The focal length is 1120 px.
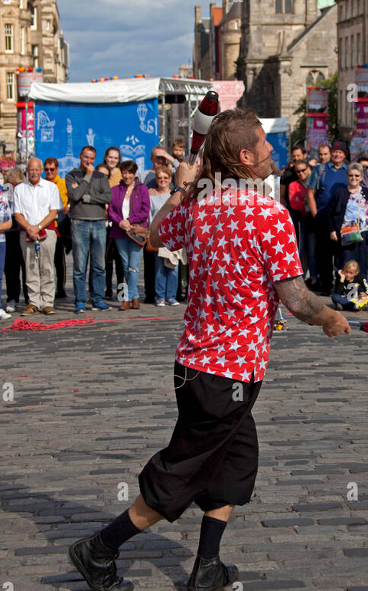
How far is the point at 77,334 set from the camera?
12.2 meters

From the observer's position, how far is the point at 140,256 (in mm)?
14759

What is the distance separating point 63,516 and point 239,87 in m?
27.4

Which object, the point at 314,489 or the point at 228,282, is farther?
the point at 314,489

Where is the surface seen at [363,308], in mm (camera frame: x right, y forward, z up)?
(2191, 13685, -160)

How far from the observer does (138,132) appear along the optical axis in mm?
23477

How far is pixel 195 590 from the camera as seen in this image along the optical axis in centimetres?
467

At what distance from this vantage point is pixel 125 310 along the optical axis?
559 inches

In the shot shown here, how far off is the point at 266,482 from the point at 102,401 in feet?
8.37

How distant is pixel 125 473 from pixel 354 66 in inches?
2824

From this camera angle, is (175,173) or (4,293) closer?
(175,173)

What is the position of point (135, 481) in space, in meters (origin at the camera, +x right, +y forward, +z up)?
(-0.27, 6.36, -1.03)

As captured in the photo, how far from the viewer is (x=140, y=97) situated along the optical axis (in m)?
23.3

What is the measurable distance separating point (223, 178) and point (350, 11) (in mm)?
73846

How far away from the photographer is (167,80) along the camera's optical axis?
24.0m

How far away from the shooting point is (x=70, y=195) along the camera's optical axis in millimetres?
14067

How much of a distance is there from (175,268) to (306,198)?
7.49 feet

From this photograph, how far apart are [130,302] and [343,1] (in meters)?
66.4

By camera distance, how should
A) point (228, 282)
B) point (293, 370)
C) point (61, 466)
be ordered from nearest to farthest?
1. point (228, 282)
2. point (61, 466)
3. point (293, 370)

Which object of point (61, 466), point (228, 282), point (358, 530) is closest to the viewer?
point (228, 282)

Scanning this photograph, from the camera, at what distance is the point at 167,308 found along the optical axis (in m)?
14.3

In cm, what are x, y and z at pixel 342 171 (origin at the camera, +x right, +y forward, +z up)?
(215, 1513, 168)

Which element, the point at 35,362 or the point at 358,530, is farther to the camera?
the point at 35,362
